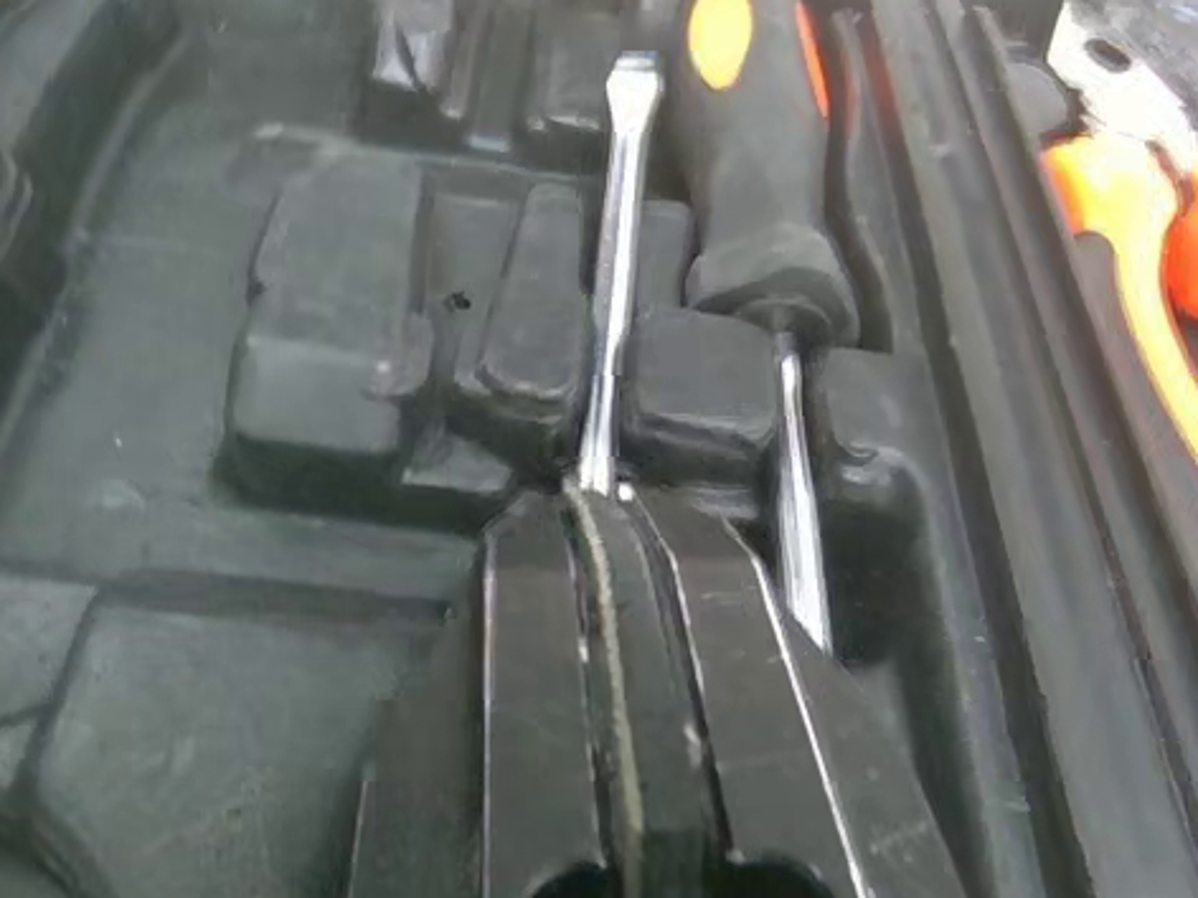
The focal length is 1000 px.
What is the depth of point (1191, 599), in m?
0.105
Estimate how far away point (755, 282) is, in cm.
13.5
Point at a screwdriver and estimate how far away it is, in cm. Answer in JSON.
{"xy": [750, 100], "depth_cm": 15.7}
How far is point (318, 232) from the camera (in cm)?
13.1
